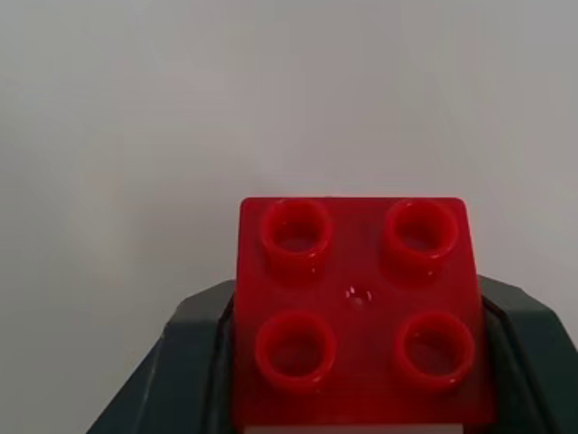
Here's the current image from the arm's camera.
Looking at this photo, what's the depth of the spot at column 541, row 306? 77 mm
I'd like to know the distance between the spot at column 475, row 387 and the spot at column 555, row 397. 12 mm
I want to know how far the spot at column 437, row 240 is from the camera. 81 mm
